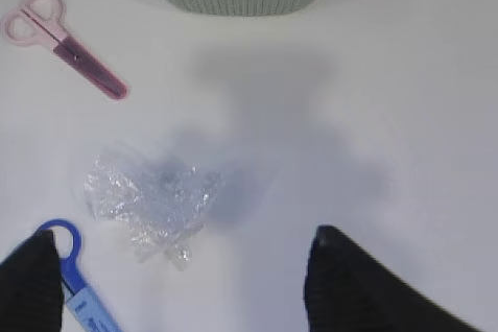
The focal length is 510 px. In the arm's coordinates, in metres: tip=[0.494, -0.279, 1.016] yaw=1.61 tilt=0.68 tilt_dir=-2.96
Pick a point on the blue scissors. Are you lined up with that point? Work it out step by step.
Blue scissors: at (83, 301)
Going straight down, the gripper lands at: (216, 254)
Error right in the picture ≈ -0.089 m
Error up in the picture ≈ -0.029 m
Picture right, in the arm's axes = (cos(yaw), sin(yaw)) = (cos(1.61), sin(1.61)) = (-0.039, 0.999)
Picture up, in the arm's axes = (-sin(yaw), cos(yaw)) = (-0.999, -0.039)
Move = error right × picture right + error up × picture up = -0.089 × (-0.039, 0.999) + (-0.029) × (-0.999, -0.039) = (0.032, -0.088) m
Goal = tip + move = (0.494, -0.279) + (0.032, -0.088) = (0.526, -0.367) m
Length of the move = √(0.032² + (-0.088)²) = 0.094 m
Lined up (within 0.02 m)? 0.094 ≥ 0.02, so no
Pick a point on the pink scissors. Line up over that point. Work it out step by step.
Pink scissors: at (48, 33)
Going straight down, the gripper lands at: (216, 254)
Error right in the picture ≈ -0.130 m
Error up in the picture ≈ 0.174 m
Picture right, in the arm's axes = (cos(yaw), sin(yaw)) = (cos(1.61), sin(1.61)) = (-0.039, 0.999)
Picture up, in the arm's axes = (-sin(yaw), cos(yaw)) = (-0.999, -0.039)
Move = error right × picture right + error up × picture up = -0.130 × (-0.039, 0.999) + 0.174 × (-0.999, -0.039) = (-0.169, -0.137) m
Goal = tip + move = (0.494, -0.279) + (-0.169, -0.137) = (0.325, -0.416) m
Length of the move = √((-0.169)² + (-0.137)²) = 0.218 m
Lined up already (within 0.02 m)? 0.218 ≥ 0.02, so no
